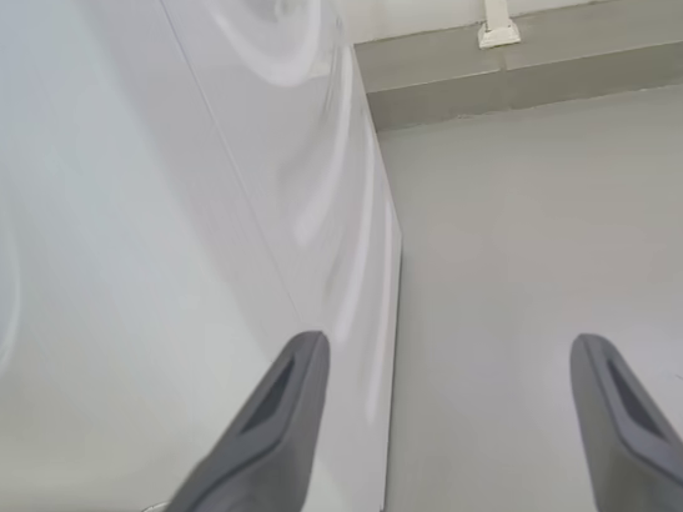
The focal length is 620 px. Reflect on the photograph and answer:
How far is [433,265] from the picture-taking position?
2.630 feet

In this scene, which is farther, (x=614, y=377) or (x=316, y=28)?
(x=316, y=28)

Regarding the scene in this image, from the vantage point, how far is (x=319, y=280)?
0.44 m

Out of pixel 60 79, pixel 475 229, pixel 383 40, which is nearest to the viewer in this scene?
pixel 60 79

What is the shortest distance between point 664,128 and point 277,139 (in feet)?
2.54

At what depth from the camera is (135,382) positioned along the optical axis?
360mm

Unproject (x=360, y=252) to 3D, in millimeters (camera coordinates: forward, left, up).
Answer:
(574, -17, 2)

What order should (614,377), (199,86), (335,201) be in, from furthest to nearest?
(335,201) > (199,86) > (614,377)

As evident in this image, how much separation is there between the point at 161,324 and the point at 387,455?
1.071ft

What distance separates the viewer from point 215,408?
1.209 ft

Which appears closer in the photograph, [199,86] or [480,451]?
[199,86]

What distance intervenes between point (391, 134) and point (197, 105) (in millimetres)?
868

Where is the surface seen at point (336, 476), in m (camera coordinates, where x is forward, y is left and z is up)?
(0.415, 0.004, -0.151)

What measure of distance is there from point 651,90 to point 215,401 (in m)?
0.97

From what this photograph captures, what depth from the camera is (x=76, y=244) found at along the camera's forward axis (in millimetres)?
300

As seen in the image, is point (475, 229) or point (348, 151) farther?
point (475, 229)

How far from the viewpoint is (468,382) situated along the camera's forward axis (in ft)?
2.06

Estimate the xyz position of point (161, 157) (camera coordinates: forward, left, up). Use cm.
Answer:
(26.9, 7.3, 4.0)

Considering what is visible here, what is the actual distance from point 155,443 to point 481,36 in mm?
973

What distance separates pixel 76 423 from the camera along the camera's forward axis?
39.0 centimetres

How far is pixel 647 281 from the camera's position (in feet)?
2.21

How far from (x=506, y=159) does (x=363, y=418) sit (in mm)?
608

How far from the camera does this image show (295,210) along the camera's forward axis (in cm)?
41.5
